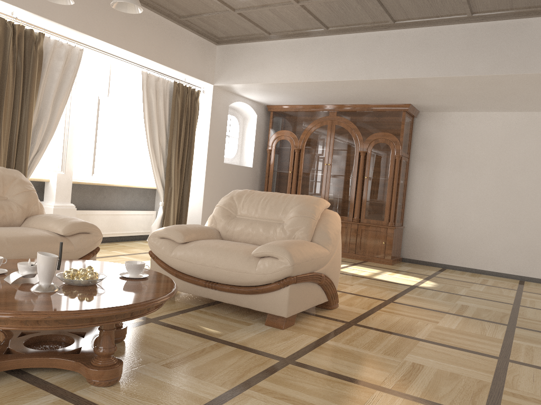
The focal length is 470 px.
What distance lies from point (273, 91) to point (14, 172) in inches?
149

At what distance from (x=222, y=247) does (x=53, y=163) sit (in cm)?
285

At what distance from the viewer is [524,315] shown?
166 inches

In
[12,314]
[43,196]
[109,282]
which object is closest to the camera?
[12,314]

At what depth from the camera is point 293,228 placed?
3.66 metres

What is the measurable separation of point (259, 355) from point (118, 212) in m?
4.28

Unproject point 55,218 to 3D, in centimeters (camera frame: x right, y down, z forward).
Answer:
(-162, 12, 353)

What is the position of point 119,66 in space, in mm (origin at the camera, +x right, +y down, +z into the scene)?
(-1915, -1734, 5947)

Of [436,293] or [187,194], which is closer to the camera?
[436,293]

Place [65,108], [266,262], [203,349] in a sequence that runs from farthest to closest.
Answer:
1. [65,108]
2. [266,262]
3. [203,349]

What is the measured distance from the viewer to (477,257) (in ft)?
21.9

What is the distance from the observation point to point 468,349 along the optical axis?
3042mm

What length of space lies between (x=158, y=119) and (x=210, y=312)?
338 centimetres

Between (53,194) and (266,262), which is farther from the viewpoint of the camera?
(53,194)

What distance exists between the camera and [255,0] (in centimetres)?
497

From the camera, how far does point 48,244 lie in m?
3.22

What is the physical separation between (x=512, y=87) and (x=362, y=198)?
255 centimetres

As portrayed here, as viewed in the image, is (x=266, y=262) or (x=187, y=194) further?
(x=187, y=194)

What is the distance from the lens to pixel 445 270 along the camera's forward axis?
6.68m

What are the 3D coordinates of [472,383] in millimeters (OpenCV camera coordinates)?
(1066, 954, 2471)

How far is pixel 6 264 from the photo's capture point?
2.47 meters

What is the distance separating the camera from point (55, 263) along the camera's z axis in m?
2.04

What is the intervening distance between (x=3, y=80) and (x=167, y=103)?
2.18 metres
